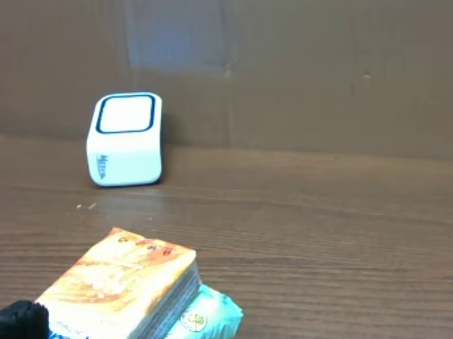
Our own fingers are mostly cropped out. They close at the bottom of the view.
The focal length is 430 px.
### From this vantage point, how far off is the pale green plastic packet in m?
0.196 meters

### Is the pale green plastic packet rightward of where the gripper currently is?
no

